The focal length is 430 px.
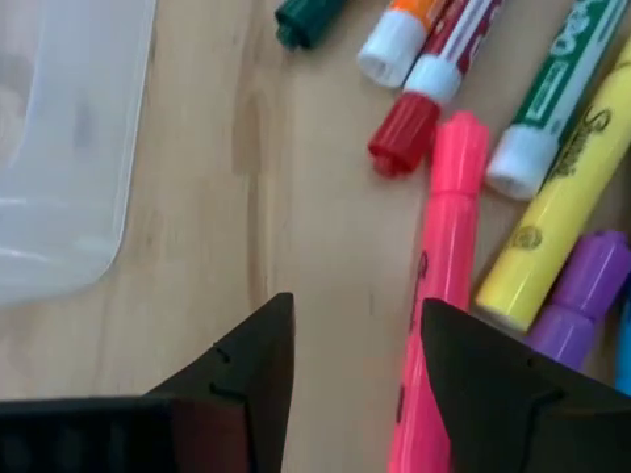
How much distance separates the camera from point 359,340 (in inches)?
5.74

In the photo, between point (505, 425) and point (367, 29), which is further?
point (367, 29)

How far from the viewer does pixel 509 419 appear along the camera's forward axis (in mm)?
65

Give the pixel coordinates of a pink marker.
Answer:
(437,292)

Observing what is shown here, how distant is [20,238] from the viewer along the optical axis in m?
0.163

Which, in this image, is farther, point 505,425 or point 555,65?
point 555,65

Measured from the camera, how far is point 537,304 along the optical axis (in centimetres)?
12.8

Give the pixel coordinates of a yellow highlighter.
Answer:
(588, 164)

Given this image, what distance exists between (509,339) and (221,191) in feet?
0.366

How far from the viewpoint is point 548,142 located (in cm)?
13.1

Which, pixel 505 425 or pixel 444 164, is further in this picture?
pixel 444 164

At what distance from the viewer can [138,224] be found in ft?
0.522

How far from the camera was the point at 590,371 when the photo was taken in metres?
0.137

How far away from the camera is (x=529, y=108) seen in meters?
0.135

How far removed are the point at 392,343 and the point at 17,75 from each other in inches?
7.05

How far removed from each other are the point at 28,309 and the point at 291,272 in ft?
0.327

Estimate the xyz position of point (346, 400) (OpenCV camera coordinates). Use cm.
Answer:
(1.1, 5.6, 14.4)

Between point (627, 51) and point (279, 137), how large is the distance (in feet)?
0.396

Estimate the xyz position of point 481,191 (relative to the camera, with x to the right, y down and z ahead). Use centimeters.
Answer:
(5.8, -1.6, 14.7)

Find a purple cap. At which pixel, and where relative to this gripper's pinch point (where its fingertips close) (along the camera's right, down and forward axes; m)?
[585, 291], offset (0.070, -0.003, 0.017)
